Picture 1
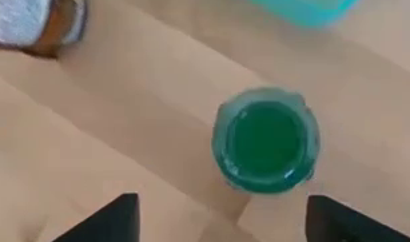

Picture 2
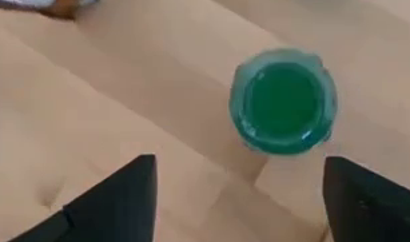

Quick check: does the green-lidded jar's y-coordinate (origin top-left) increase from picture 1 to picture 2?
No
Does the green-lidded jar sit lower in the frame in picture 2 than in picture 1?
No
